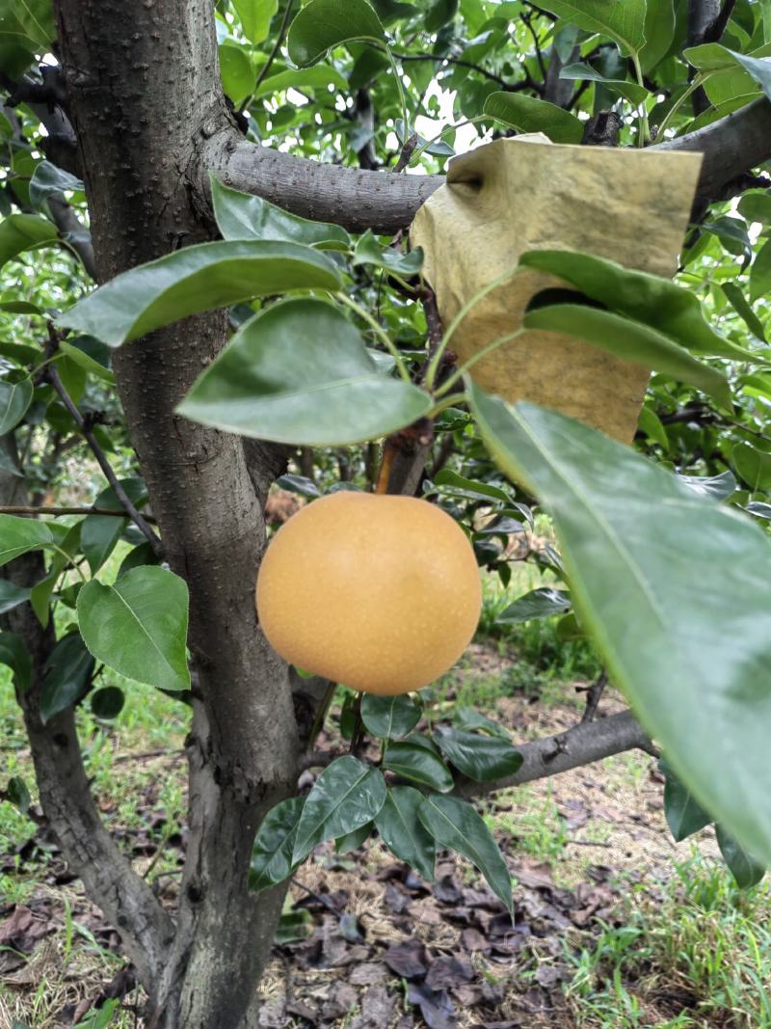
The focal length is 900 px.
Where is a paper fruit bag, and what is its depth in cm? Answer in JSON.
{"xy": [552, 217], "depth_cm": 36.3}
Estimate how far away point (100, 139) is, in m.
0.472
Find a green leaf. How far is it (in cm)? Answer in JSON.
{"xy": [198, 287], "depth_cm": 32.0}
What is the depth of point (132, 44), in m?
0.450
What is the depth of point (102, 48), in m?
0.447
